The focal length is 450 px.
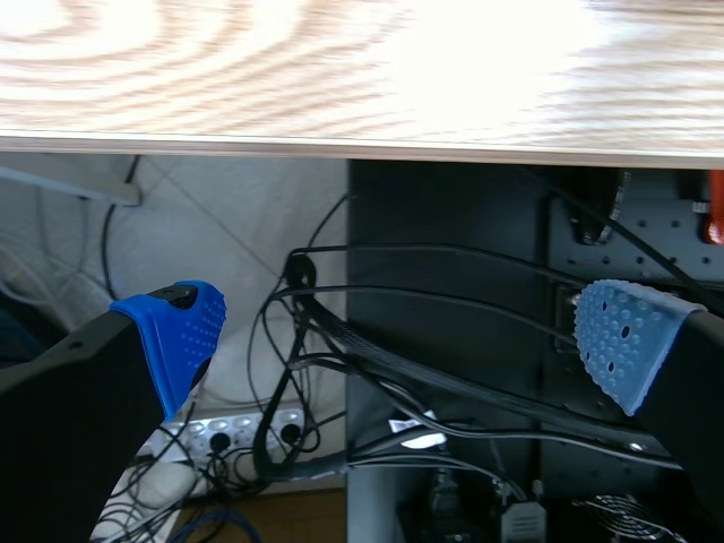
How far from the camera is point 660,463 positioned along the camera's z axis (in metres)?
0.285

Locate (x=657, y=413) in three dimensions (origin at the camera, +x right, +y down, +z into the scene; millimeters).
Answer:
(57, 26, 85)

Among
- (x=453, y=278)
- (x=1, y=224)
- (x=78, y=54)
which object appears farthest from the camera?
(x=1, y=224)

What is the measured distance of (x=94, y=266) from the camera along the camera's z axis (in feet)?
2.617

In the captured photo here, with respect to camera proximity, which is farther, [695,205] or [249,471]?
[249,471]

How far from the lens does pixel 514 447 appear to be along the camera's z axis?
14.95 inches

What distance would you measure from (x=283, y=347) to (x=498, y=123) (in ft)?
2.498

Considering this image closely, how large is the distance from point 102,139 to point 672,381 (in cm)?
13.0

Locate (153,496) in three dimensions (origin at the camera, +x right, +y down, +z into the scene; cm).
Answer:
(-39.5, 40.1, 82.0)

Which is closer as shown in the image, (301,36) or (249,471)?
(301,36)

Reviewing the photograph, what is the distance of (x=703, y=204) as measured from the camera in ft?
1.203

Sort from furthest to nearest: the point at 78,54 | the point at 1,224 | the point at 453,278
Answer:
the point at 1,224, the point at 453,278, the point at 78,54

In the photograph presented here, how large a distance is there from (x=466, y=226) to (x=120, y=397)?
313 mm

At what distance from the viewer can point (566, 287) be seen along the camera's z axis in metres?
0.355

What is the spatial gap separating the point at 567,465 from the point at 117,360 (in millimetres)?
400

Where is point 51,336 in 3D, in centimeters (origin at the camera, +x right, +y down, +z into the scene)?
(-54.1, 9.6, 75.8)

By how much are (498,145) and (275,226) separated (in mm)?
743

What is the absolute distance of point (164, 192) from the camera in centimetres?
79.9

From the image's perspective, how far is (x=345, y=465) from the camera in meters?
0.342

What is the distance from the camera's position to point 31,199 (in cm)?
77.6

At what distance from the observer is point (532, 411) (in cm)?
32.9

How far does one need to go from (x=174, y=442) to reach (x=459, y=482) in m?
0.634

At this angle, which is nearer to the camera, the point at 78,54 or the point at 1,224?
the point at 78,54
